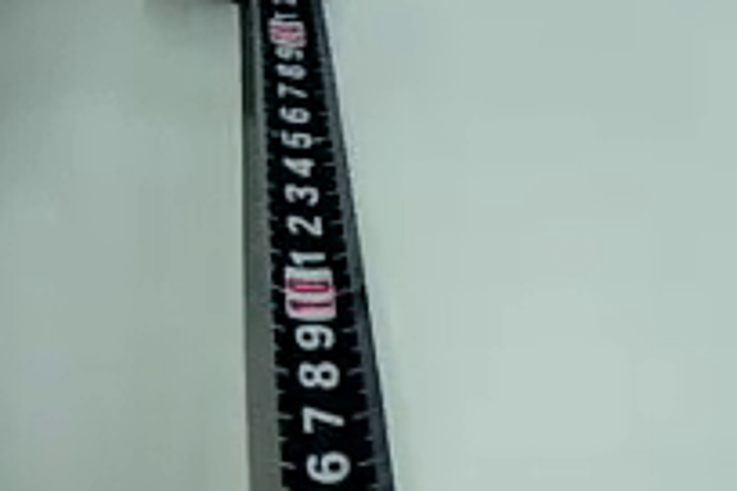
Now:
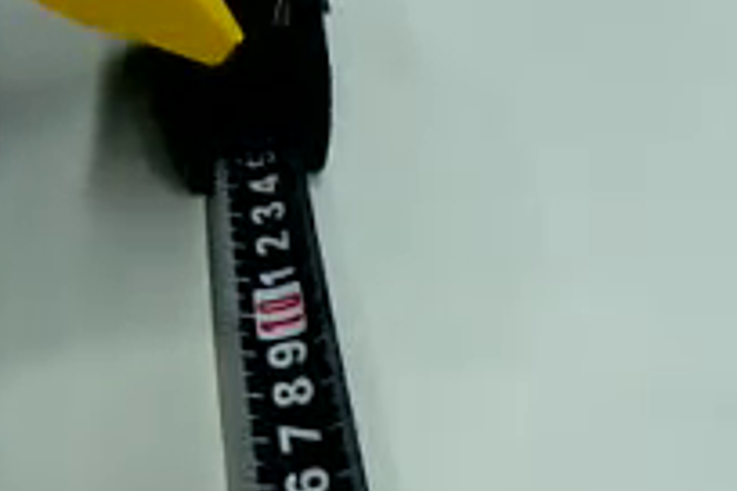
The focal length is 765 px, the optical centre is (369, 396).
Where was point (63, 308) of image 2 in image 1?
[120, 72]
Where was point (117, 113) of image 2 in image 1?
out of view
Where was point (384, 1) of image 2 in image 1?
out of view
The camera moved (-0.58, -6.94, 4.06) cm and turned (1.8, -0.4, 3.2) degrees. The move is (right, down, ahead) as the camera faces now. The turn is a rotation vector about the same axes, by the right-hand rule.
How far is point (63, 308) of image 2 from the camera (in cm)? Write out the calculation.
Same point in image 1: (120, 72)
Lens distortion: too large to triangulate
Depth by eye ≈ 18.0 cm
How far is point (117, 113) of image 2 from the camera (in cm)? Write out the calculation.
Same point in image 1: out of view, so can't triangulate
Depth by eye ≈ 21.7 cm
